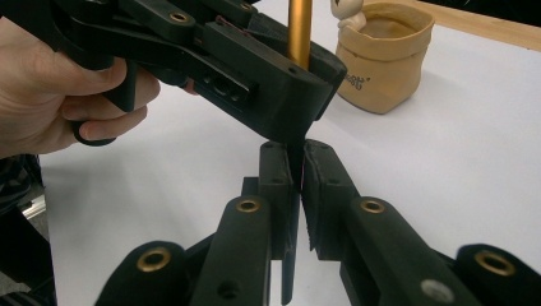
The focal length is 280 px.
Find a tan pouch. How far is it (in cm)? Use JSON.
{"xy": [380, 51], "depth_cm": 22.1}
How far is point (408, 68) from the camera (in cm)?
23.6
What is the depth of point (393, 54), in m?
0.222
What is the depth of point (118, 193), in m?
0.253
